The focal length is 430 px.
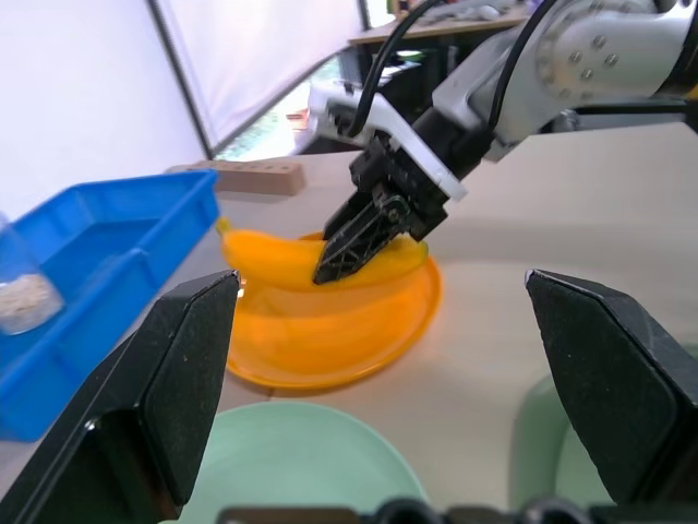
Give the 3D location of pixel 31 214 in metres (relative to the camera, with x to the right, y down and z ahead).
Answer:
(-0.409, -0.063, 0.550)

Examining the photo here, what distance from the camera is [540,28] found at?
22.5cm

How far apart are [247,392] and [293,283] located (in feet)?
0.279

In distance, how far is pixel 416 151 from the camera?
0.247 meters

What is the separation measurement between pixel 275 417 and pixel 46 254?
461 millimetres

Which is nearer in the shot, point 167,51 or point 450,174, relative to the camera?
point 450,174

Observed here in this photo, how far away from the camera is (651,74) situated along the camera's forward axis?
0.223m

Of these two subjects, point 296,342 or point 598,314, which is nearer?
point 598,314

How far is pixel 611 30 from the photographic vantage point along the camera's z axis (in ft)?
0.699

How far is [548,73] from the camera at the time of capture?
0.232 meters

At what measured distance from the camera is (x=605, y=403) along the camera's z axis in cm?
7.3

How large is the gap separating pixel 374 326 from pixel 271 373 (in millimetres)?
85

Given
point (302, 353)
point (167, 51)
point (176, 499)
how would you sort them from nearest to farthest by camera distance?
point (176, 499)
point (302, 353)
point (167, 51)

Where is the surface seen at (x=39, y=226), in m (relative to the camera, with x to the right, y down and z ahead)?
(-0.402, -0.048, 0.556)

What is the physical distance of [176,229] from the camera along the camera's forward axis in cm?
47.5

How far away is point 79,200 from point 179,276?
0.267m

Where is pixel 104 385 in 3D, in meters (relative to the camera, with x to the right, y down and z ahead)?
(-0.035, 0.017, 0.061)

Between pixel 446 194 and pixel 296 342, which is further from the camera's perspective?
pixel 296 342

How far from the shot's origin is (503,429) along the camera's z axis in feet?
0.813

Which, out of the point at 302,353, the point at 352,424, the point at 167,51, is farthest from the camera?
the point at 167,51

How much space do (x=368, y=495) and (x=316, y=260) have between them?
14.9 centimetres

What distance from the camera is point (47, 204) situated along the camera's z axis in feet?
1.880

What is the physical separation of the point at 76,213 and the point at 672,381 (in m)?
0.699
